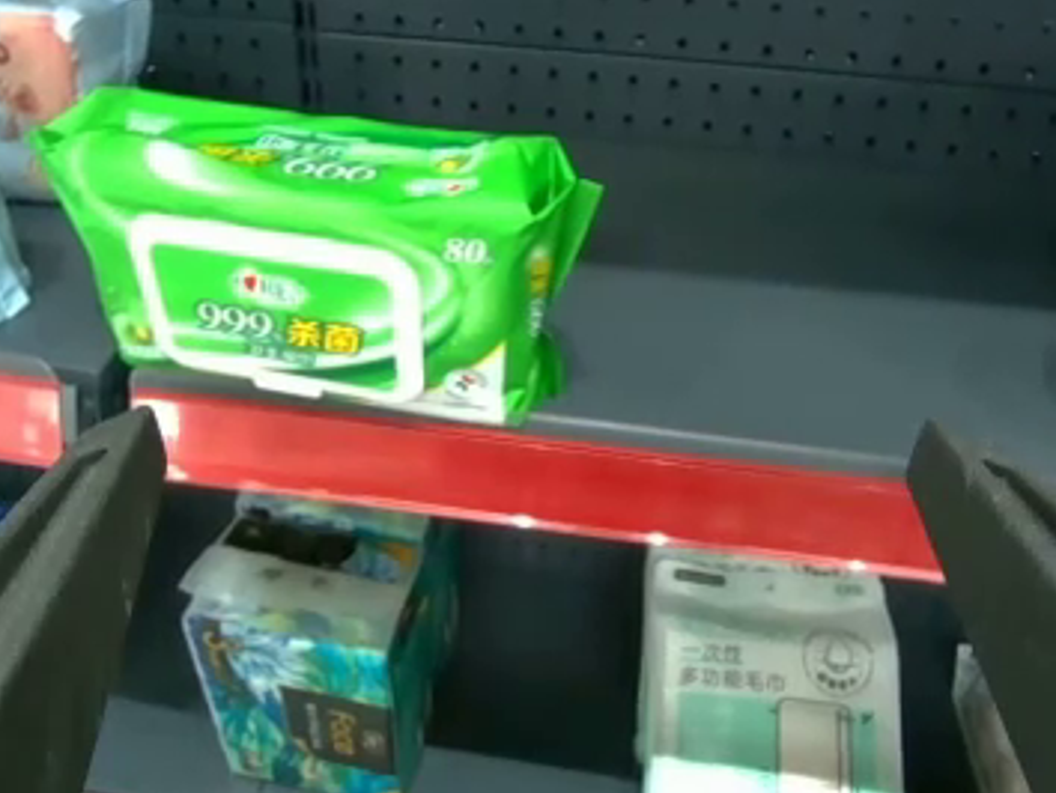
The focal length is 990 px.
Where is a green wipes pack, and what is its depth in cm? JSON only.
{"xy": [323, 239], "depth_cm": 34.8}
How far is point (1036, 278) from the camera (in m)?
0.50
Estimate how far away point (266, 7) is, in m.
0.60
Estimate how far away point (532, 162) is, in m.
0.35
